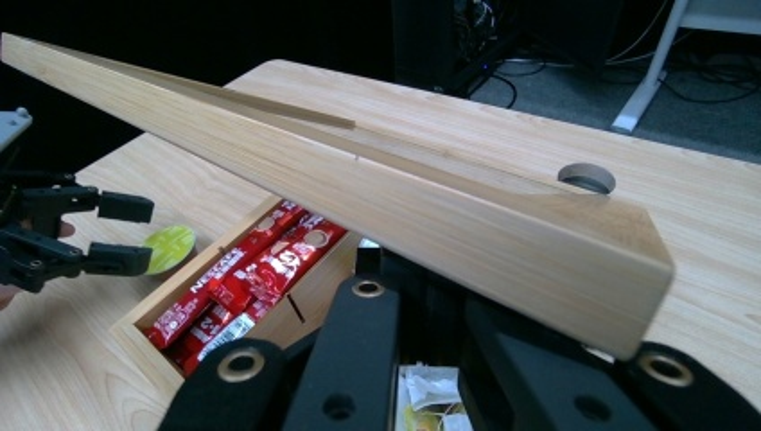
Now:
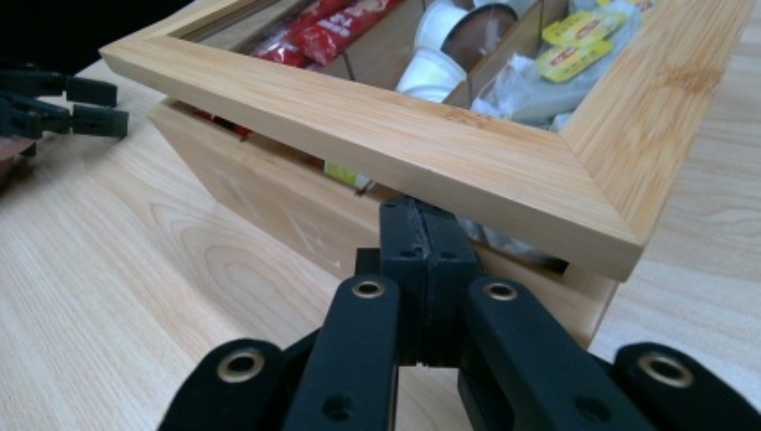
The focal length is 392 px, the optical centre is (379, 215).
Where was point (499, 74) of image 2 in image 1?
hidden
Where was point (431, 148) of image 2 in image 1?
out of view
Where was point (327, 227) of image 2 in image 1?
out of view
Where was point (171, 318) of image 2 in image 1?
out of view
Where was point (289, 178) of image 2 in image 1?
out of view
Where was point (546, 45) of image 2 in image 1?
hidden
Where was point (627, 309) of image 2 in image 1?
out of view
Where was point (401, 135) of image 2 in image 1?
out of view
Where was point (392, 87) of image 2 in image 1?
hidden
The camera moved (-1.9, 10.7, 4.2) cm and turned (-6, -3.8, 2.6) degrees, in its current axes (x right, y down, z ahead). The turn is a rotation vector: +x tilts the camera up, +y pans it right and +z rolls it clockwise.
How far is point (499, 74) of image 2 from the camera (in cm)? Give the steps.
Match in image 1: hidden, so can't triangulate
Depth ≈ 17.3 cm
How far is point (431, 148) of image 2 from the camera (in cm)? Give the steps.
Match in image 1: out of view, so can't triangulate
Depth ≈ 8.6 cm
